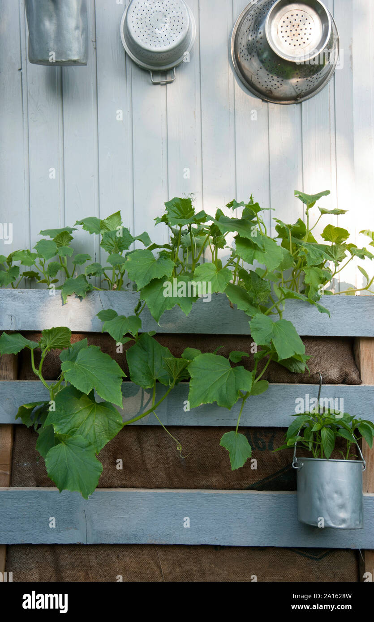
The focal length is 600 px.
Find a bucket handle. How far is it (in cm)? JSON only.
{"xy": [297, 435], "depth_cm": 130.7}
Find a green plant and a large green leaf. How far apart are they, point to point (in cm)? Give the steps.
Green plant: at (327, 433), depth ≈ 126.5 cm
Large green leaf: at (84, 417), depth ≈ 121.1 cm
Gap in the image plane ≈ 50.3 cm
Depth gap = 126.5 − 121.1 = 5.4 cm
Straight-line distance = √(gap in the image plane² + depth gap²) = √(50.3² + 5.4²) = 50.6 cm
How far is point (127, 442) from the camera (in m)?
1.375
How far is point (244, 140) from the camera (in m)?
1.531
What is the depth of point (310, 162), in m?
1.533
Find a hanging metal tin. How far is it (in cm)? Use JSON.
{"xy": [330, 490], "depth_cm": 122.8}
